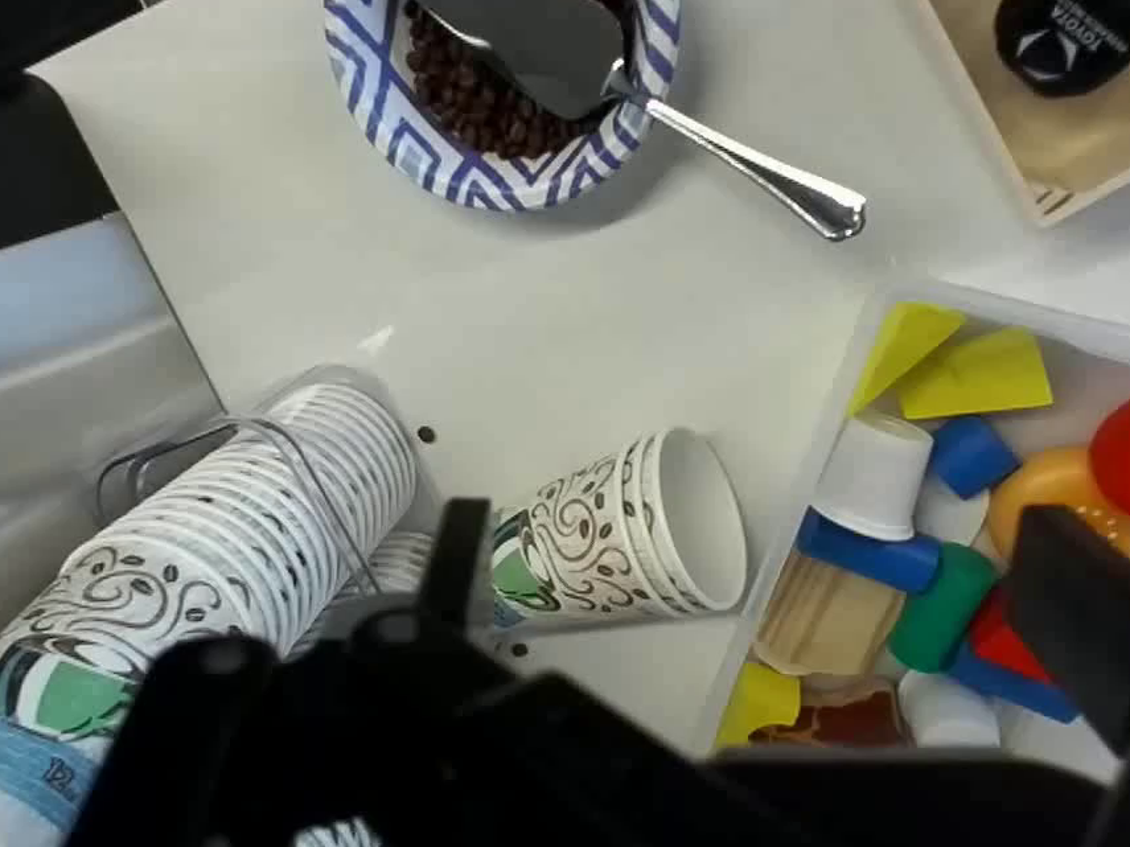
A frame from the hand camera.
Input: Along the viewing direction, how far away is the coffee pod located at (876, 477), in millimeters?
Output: 427mm
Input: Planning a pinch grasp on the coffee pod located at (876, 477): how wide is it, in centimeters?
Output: 4.2cm
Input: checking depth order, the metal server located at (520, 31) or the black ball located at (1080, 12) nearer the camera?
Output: the black ball
